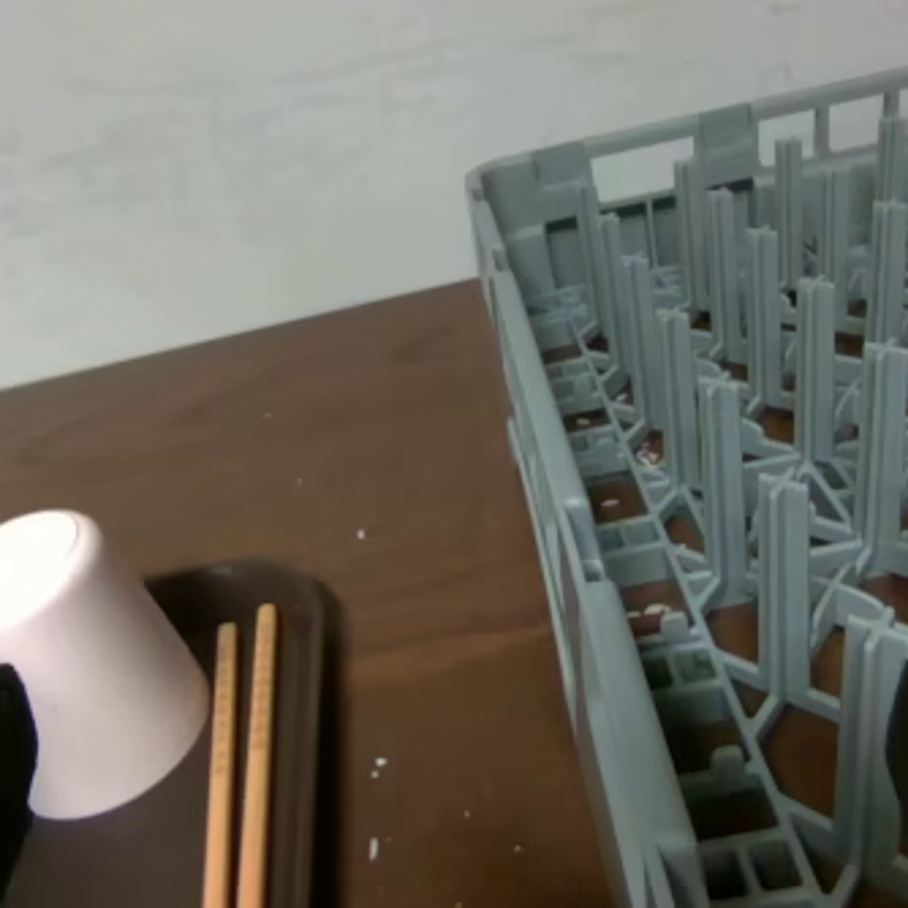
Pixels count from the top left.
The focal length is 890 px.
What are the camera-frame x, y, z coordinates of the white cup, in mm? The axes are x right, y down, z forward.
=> (-121, 58, 266)
